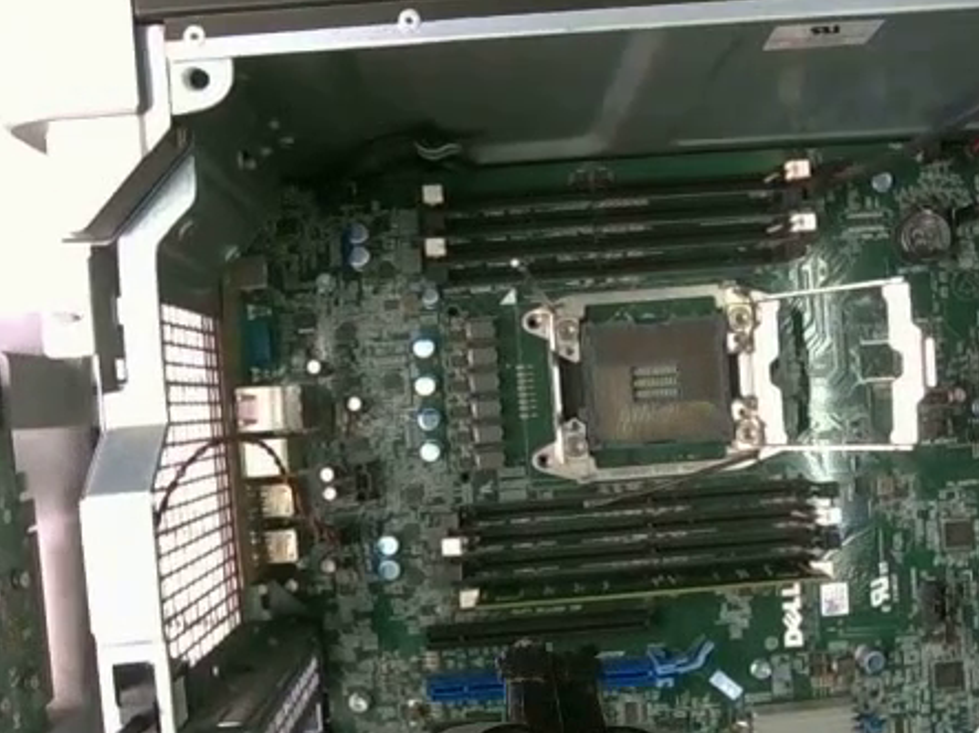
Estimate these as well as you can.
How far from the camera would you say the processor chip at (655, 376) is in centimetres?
34.9 cm
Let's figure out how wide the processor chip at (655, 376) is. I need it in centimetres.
5.8 cm
